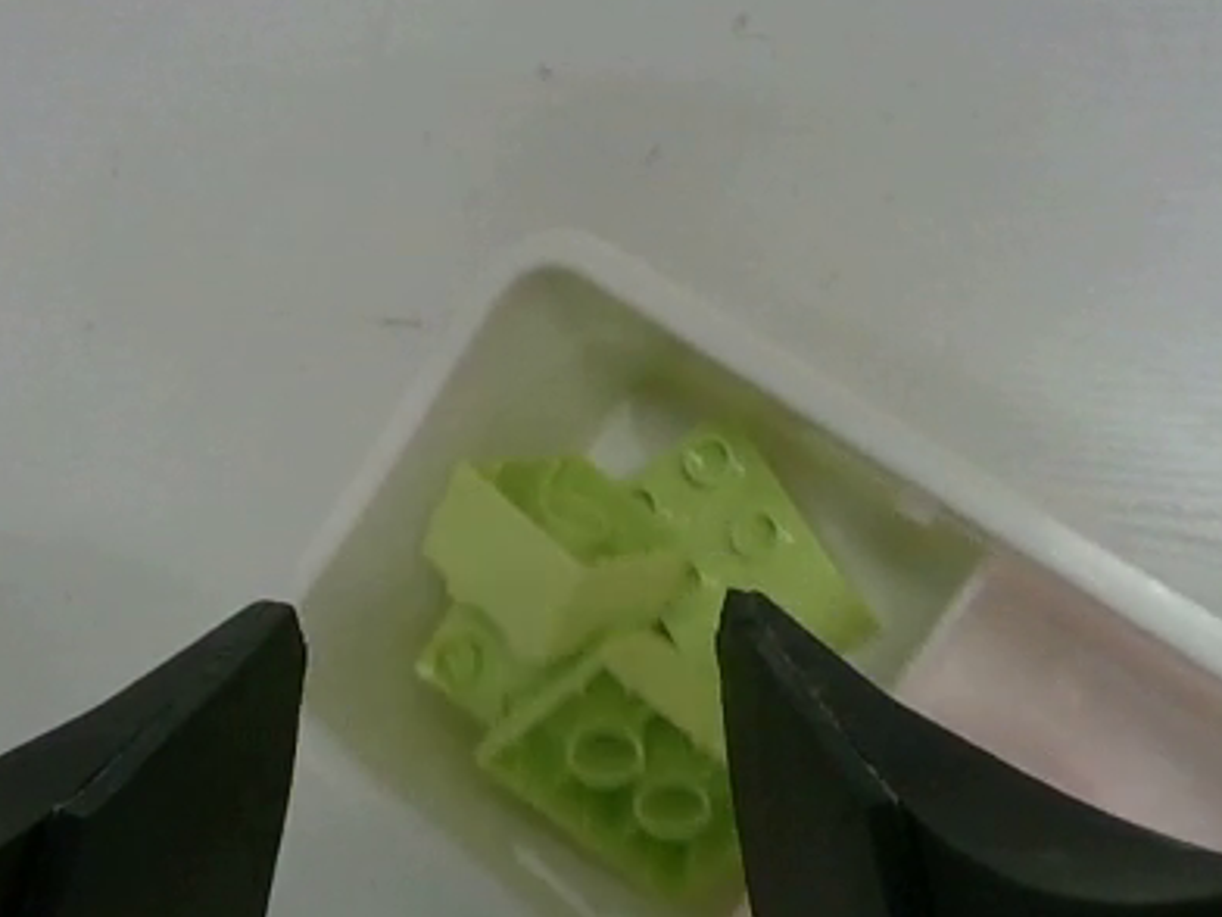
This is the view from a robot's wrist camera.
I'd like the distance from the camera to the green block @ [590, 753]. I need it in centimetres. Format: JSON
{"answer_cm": 20.8}
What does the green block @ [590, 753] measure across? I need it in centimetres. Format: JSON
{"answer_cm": 2.7}
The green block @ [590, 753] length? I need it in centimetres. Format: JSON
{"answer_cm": 4.6}
